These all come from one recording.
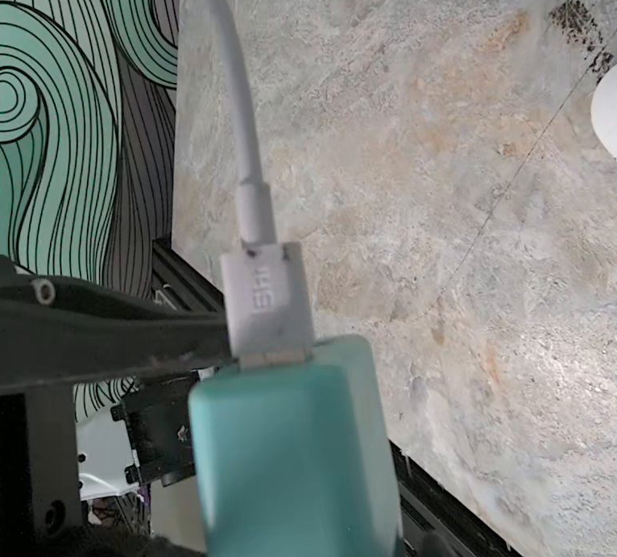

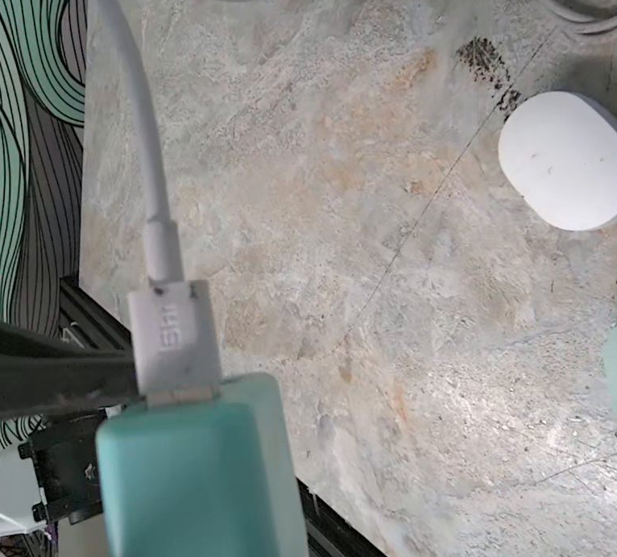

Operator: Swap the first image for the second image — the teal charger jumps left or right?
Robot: Left
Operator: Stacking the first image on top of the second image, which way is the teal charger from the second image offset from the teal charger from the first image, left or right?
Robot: Left
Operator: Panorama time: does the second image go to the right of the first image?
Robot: Yes
